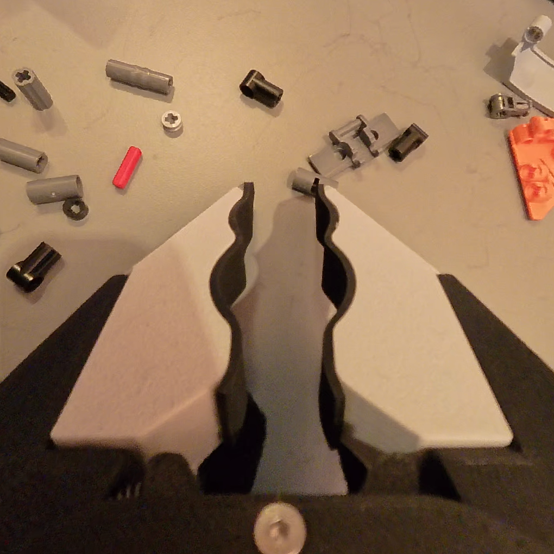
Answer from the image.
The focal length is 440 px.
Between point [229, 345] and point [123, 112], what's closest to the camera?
That's point [229, 345].
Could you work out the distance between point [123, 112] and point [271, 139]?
Somewhere around 2.3 inches.
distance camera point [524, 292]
Roughly 6.4 inches from the viewpoint.
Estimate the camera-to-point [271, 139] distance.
6.5 inches from the camera.
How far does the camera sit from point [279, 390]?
Depth: 5.9 inches.
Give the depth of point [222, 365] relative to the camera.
Depth: 3.0 inches.
